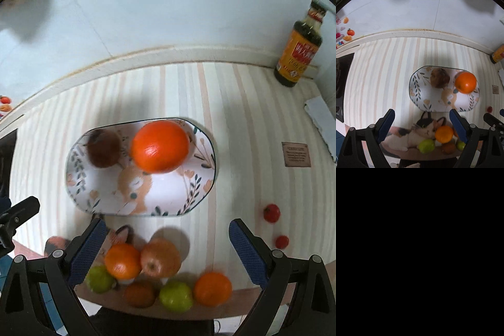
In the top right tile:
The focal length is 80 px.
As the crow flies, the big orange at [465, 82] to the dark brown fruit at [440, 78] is 8.5 cm.
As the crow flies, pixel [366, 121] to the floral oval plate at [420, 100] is 24.6 cm.
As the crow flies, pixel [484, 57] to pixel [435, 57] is 31.7 cm.
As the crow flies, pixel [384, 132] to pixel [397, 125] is 21.1 cm.
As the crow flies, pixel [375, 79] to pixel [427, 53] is 24.6 cm.
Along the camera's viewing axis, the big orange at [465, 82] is 21.7 cm out.
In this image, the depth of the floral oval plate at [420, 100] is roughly 26.2 cm.
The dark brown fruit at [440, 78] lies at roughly 22.5 cm from the camera.
